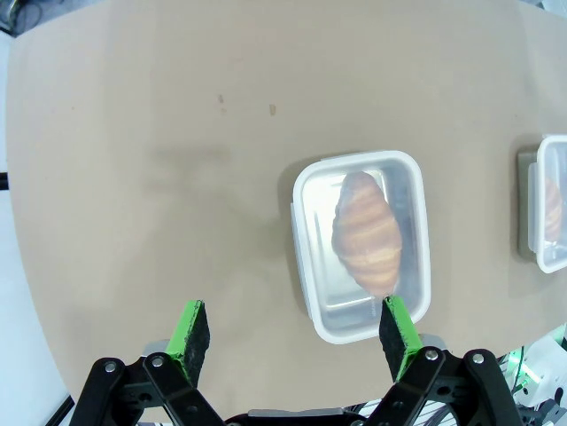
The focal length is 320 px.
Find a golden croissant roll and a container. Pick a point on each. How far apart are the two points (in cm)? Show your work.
Golden croissant roll: pixel (367, 237), depth ≈ 34.2 cm
Container: pixel (542, 166), depth ≈ 31.1 cm
Gap across the image ≈ 25.3 cm
Depth gap = 34.2 − 31.1 = 3.1 cm
Distance = √(gap across the image² + depth gap²) = √(25.3² + 3.1²) = 25.5 cm
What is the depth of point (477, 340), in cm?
40.5
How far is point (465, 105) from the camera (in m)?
0.354
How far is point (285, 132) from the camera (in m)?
0.345
